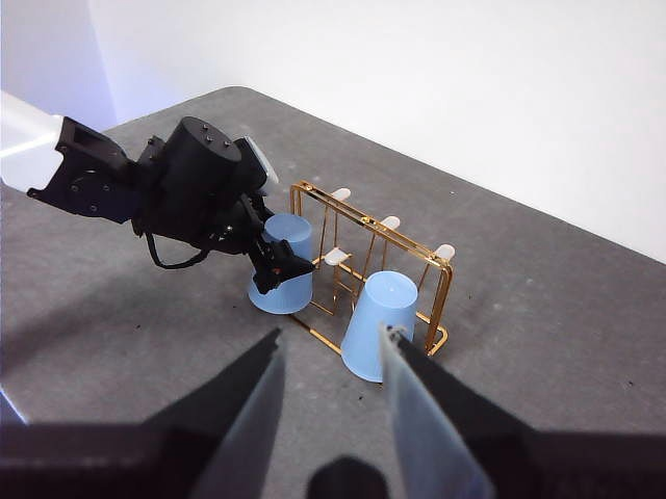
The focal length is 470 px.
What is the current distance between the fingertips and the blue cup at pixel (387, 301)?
About 14 inches.

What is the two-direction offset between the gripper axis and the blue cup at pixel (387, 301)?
2 inches to the right / 6 inches down.

